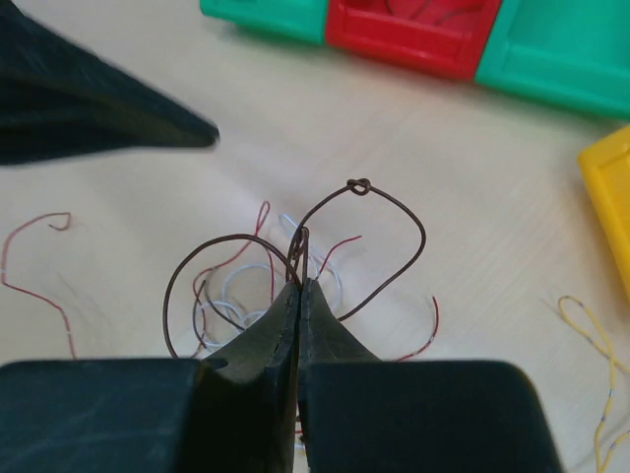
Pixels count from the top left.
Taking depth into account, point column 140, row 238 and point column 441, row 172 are 23.9 cm apart.
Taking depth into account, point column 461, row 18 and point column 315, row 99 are 14.0 cm apart.
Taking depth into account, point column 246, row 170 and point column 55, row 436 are 29.4 cm apart.
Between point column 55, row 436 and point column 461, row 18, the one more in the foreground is point column 55, row 436.
